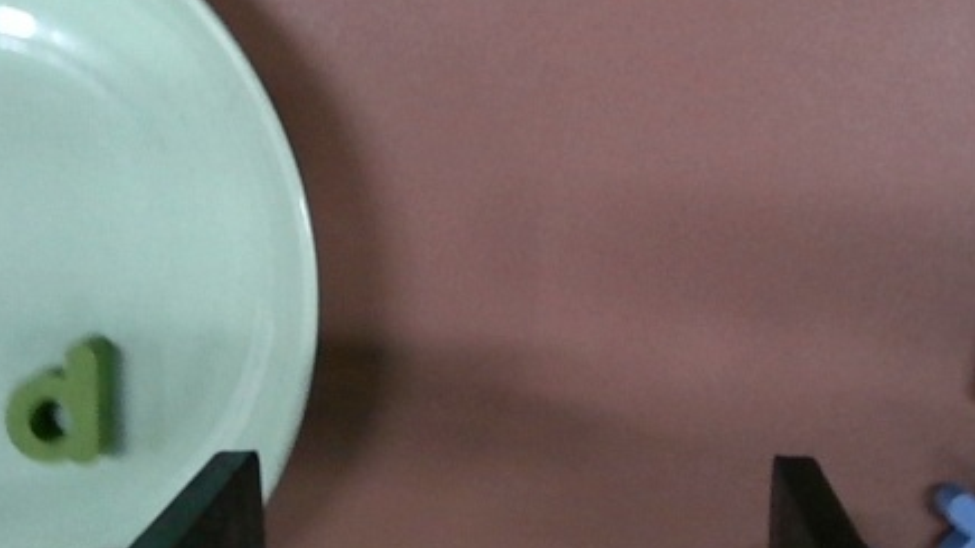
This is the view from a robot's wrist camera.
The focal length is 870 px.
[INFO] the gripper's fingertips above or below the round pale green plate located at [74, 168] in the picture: Below.
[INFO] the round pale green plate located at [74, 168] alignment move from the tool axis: 0.117 meters left, then 0.059 meters up.
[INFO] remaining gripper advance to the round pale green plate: 0.062 meters.
